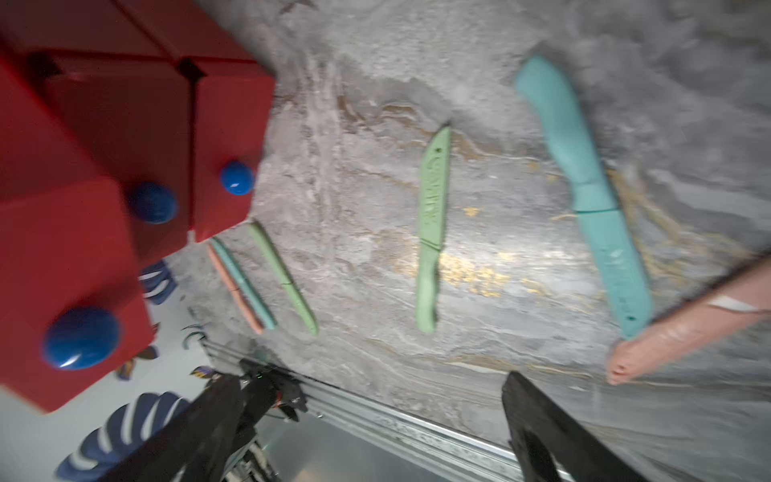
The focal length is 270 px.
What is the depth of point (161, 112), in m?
0.190
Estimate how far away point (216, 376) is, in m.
0.732
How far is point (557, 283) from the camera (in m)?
0.186
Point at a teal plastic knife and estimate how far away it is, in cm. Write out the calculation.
Location: (542, 82)
Edges: (531, 58), (646, 325)
Apparent span = √((646 - 531)² + (325 - 58)²) = 291 px
True span ≈ 16.6 cm
Depth = focal length × true span / apparent span = 270 × 16.6 / 291 = 15.4 cm
